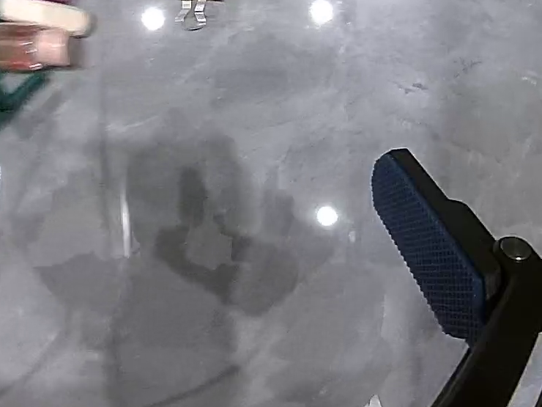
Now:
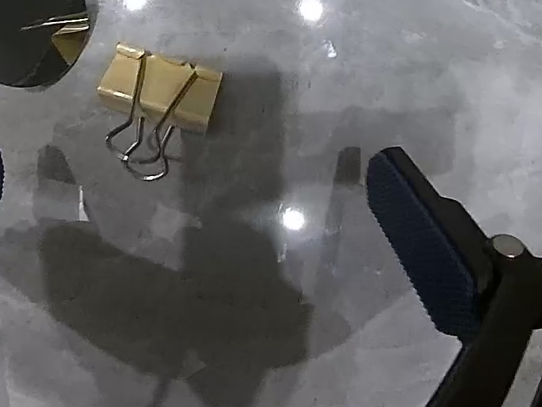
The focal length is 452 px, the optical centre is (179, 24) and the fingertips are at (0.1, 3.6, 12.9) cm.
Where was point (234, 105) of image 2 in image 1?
out of view
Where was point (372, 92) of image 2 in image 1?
out of view
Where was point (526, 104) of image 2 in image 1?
out of view
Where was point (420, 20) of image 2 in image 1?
out of view
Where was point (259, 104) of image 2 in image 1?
out of view
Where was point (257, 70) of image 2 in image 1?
out of view
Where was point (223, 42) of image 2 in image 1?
out of view
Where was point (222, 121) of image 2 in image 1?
out of view
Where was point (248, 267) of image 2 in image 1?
[257, 76]
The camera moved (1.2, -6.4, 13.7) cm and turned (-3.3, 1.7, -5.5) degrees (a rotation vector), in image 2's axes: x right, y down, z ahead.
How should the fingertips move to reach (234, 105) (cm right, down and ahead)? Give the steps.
Same point in image 1: out of view, so can't triangulate
Depth by eye: about 14.8 cm
Right of the camera = (x - centre x) * depth / focal length = (234 - 179) * 14.8 / 452 = 1.8 cm
Down from the camera = (y - centre y) * depth / focal length = (105 - 24) * 14.8 / 452 = 2.7 cm
From the fingertips = (right, down, depth) - fingertips = (1.8, 2.7, 14.8) - (0.1, 3.6, 12.9) = (1.7, -0.9, 1.9) cm
Would closing now pinch that exact spot? no
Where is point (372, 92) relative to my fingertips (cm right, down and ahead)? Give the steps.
Same point in image 1: out of view, so can't triangulate
Depth by eye: about 14.3 cm
Right of the camera: about 6.6 cm
Down from the camera: about 2.3 cm
From the fingertips = (right, down, depth) - fingertips = (6.6, 2.3, 14.3) - (0.1, 3.6, 12.9) = (6.5, -1.3, 1.4) cm
Would closing now pinch that exact spot? no
